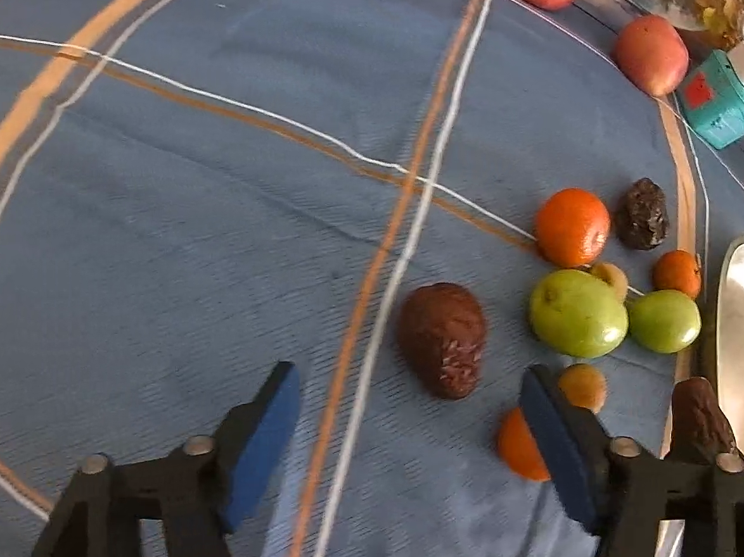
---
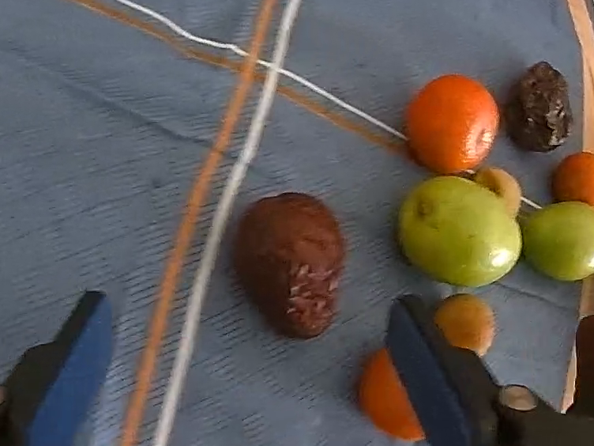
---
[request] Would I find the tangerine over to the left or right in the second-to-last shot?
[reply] Right
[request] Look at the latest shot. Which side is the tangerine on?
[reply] Right
